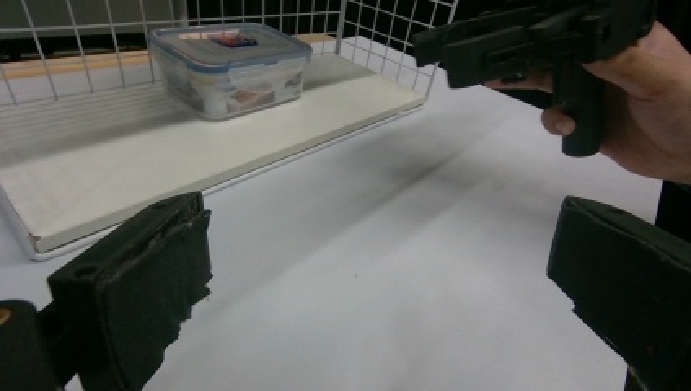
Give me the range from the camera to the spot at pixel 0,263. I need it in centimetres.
The spot at pixel 0,263 sits about 18.1 cm away.

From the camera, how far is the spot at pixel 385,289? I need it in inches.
It's roughly 8.2 in from the lens.

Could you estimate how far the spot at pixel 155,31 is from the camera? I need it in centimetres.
30.0 cm.

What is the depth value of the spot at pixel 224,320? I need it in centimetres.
It's roughly 17.7 cm from the lens.

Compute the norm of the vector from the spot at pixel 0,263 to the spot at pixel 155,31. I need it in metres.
Roughly 0.212 m.

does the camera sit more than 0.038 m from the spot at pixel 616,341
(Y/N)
Y

